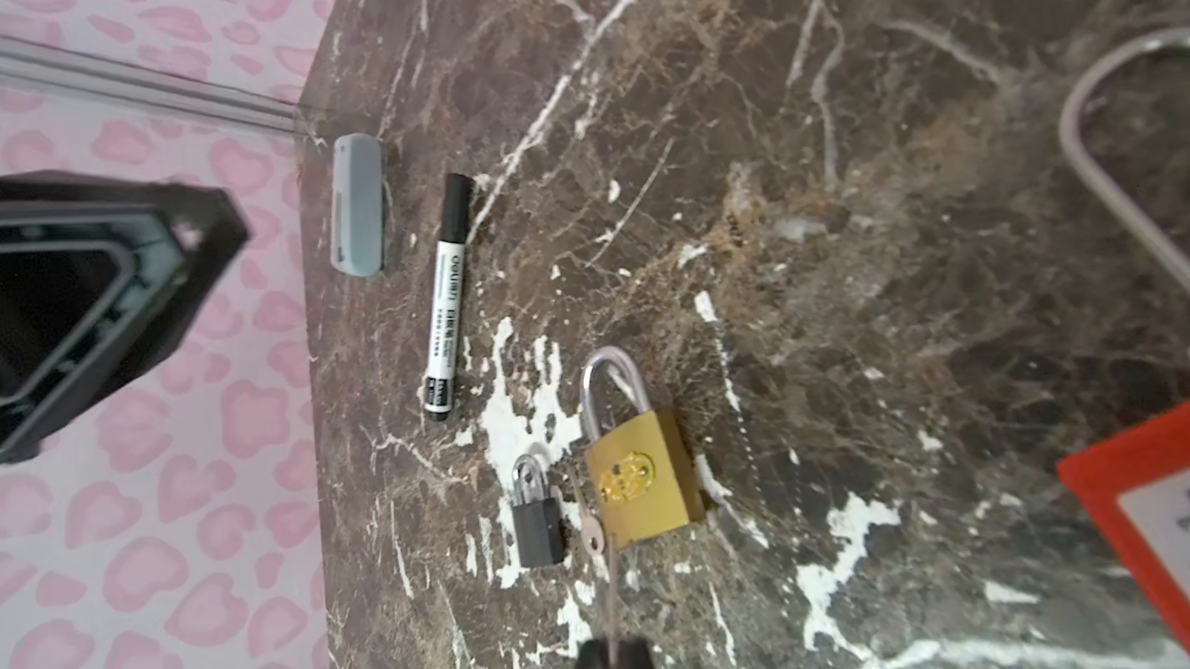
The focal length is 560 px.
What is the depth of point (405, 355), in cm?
43.1
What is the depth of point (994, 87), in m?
0.129
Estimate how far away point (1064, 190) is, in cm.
11.9
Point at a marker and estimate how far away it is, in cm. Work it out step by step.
Location: (455, 214)
Edges: (436, 420), (457, 174)
Apparent size = sqrt((457 - 436)^2 + (420 - 174)^2) = 247 px
Actual size: about 14.2 cm
Distance from the camera = focal length * actual size / apparent size = 560 * 14.2 / 247 = 32.2 cm
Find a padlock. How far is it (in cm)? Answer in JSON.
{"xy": [644, 479], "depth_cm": 19.9}
